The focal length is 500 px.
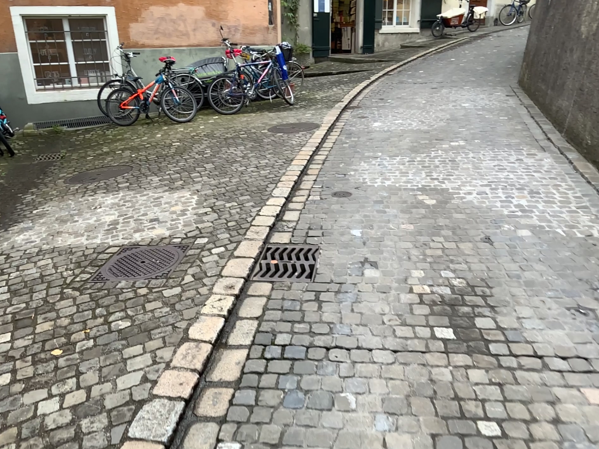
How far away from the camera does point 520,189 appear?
4.25 meters

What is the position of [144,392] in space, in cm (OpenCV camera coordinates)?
(-63, 69, 205)

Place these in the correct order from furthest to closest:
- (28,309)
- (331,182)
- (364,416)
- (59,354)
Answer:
(331,182) > (28,309) > (59,354) > (364,416)

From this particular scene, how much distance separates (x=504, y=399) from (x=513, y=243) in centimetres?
154

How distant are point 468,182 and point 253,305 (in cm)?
260

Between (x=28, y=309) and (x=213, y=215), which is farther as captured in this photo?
(x=213, y=215)

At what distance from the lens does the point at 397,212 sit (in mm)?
3879

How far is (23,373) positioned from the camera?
2222 mm

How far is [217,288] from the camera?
280 cm

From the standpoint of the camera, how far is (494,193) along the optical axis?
417cm

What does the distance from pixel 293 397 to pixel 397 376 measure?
46cm

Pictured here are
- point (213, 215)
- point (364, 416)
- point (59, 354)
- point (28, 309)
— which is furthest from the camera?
point (213, 215)

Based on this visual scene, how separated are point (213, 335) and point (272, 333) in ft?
0.94

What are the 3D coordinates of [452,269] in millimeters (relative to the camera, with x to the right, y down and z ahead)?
(911, 269, 3007)

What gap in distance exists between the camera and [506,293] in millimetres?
2739

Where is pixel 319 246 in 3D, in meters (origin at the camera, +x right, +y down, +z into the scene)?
(0.14, 0.14, 3.39)

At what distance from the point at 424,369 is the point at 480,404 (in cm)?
28

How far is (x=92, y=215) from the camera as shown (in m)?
4.24

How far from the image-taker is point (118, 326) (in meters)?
2.54

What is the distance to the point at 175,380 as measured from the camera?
2091mm

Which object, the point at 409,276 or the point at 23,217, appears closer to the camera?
the point at 409,276

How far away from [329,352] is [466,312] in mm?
779
